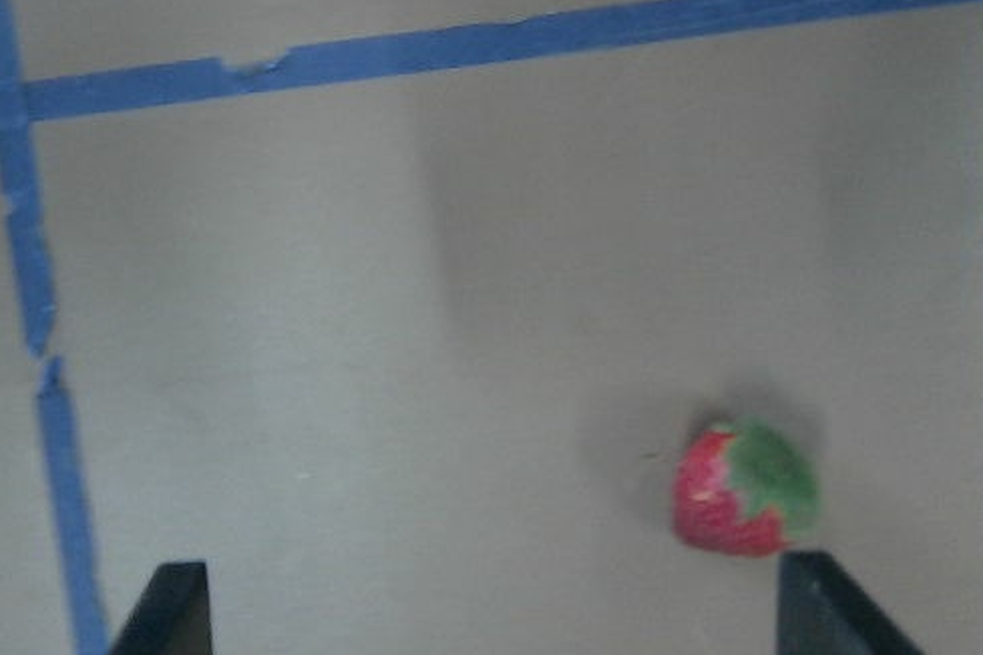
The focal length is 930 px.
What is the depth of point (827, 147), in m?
0.227
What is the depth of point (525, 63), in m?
0.226
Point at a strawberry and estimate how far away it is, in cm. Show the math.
Location: (742, 487)
Edges: (674, 487), (815, 487)
Apparent size = 815 − 674 = 141 px
Physical size ≈ 3.2 cm
Depth = focal length × physical size / apparent size = 930 × 3.2 / 141 = 21.1 cm
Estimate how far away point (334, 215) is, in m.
0.231
